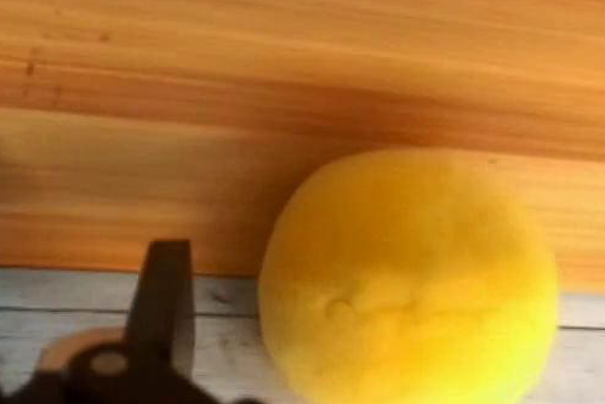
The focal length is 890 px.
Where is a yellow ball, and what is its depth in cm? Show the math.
Location: (409, 274)
Opposite edges: (258, 292), (555, 292)
Size in the image = 555 − 258 = 297 px
True size ≈ 6.5 cm
Distance = focal length × true size / size in the image = 890 × 6.5 / 297 = 19.5 cm
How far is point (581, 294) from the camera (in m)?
0.25
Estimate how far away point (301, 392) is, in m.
0.20
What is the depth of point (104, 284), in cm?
22.0
